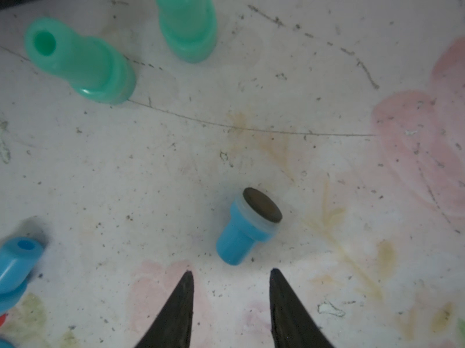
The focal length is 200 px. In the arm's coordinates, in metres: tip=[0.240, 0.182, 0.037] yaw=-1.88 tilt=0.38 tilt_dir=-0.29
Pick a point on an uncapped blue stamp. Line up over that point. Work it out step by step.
Uncapped blue stamp: at (248, 227)
Spot straight below the gripper: (231, 271)
Offset right in the image ≈ 0.008 m
Offset up in the image ≈ 0.026 m
Image right, in the arm's axes = (cos(yaw), sin(yaw)) = (cos(-1.88), sin(-1.88)) = (-0.304, -0.953)
Image up, in the arm's axes = (-sin(yaw), cos(yaw)) = (0.953, -0.304)
Move = offset right · image right + offset up · image up = 0.008 · (-0.304, -0.953) + 0.026 · (0.953, -0.304) = (0.022, -0.016) m
Goal = tip + move = (0.240, 0.182) + (0.022, -0.016) = (0.262, 0.166) m
Distance to move = √(0.022² + (-0.016)²) = 0.027 m
Lined up before moving (within 0.02 m)? 0.027 ≥ 0.02, so no
